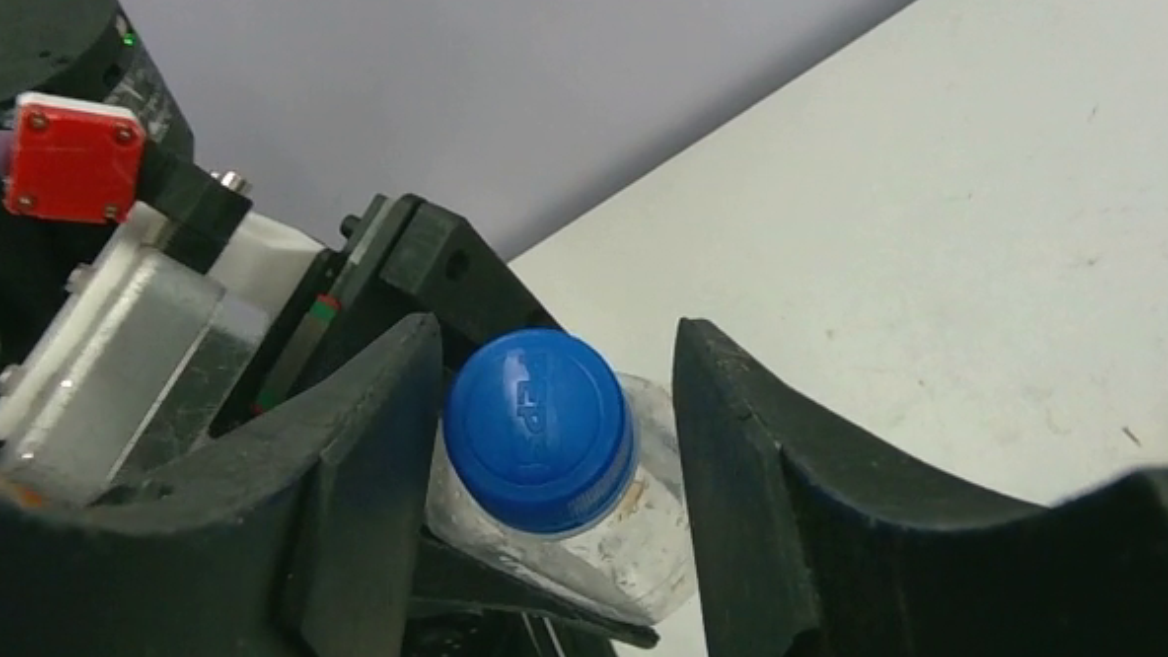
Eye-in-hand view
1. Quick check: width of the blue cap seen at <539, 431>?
approx. 0.030 m
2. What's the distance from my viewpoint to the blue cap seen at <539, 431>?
approx. 0.134 m
